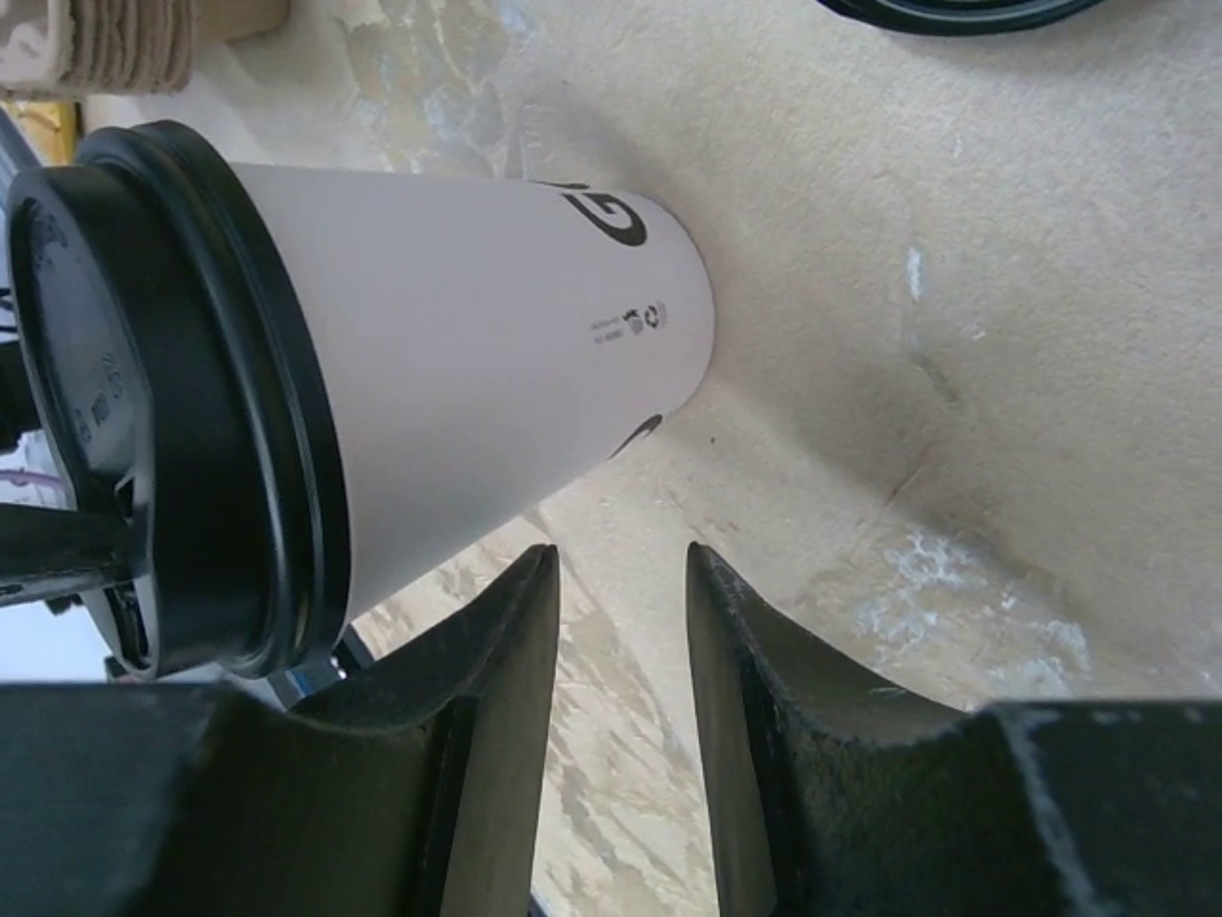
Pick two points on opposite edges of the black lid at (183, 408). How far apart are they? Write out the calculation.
True size ≈ 8.2 cm
Edge pixels: (115, 130), (249, 675)
Size in the image = √((249 − 115)² + (675 − 130)²) = 561 px
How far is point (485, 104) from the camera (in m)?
0.211
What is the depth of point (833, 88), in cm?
14.5
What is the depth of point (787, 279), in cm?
16.4
